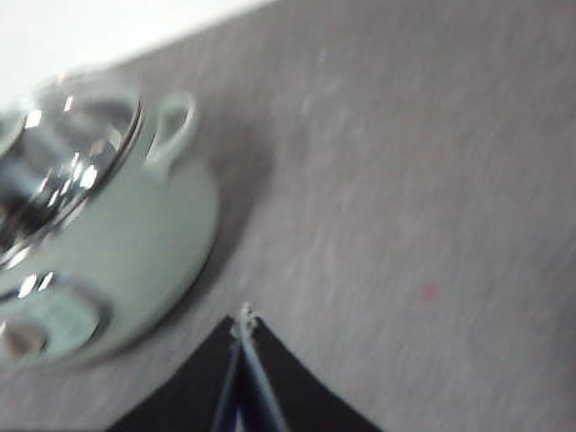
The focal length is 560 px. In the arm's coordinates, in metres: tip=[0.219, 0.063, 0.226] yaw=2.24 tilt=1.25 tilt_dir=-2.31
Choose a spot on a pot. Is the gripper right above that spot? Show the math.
Pot: at (64, 220)
Where the gripper would land: below the image
Gap right in the image ≈ -0.164 m
Gap up in the image ≈ 0.186 m
Image right, in the arm's axes = (cos(yaw), sin(yaw)) = (cos(2.24), sin(2.24)) = (-0.620, 0.784)
Image up, in the arm's axes = (-sin(yaw), cos(yaw)) = (-0.784, -0.620)
Move = gap right × image right + gap up × image up = -0.164 × (-0.620, 0.784) + 0.186 × (-0.784, -0.620) = (-0.044, -0.244) m
Target = tip + move = (0.219, 0.063) + (-0.044, -0.244) = (0.175, -0.181) m
Distance to move = √((-0.044)² + (-0.244)²) = 0.248 m
Lined up (within 0.02 m)? 0.248 ≥ 0.02, so no
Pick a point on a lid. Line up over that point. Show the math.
Lid: at (19, 167)
Where the gripper would land: below the image
Gap right in the image ≈ -0.230 m
Gap up in the image ≈ 0.275 m
Image right, in the arm's axes = (cos(yaw), sin(yaw)) = (cos(2.24), sin(2.24)) = (-0.620, 0.784)
Image up, in the arm's axes = (-sin(yaw), cos(yaw)) = (-0.784, -0.620)
Move = gap right × image right + gap up × image up = -0.230 × (-0.620, 0.784) + 0.275 × (-0.784, -0.620) = (-0.073, -0.351) m
Target = tip + move = (0.219, 0.063) + (-0.073, -0.351) = (0.146, -0.288) m
Distance to move = √((-0.073)² + (-0.351)²) = 0.359 m
Lined up before the move (within 0.02 m)? 0.359 ≥ 0.02, so no
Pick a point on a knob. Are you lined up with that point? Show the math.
Knob: at (16, 340)
Where the gripper would land: below the image
Gap right in the image ≈ -0.232 m
Gap up in the image ≈ 0.149 m
Image right, in the arm's axes = (cos(yaw), sin(yaw)) = (cos(2.24), sin(2.24)) = (-0.620, 0.784)
Image up, in the arm's axes = (-sin(yaw), cos(yaw)) = (-0.784, -0.620)
Move = gap right × image right + gap up × image up = -0.232 × (-0.620, 0.784) + 0.149 × (-0.784, -0.620) = (0.027, -0.274) m
Target = tip + move = (0.219, 0.063) + (0.027, -0.274) = (0.246, -0.211) m
Distance to move = √(0.027² + (-0.274)²) = 0.275 m
Lined up (within 0.02 m)? 0.275 ≥ 0.02, so no
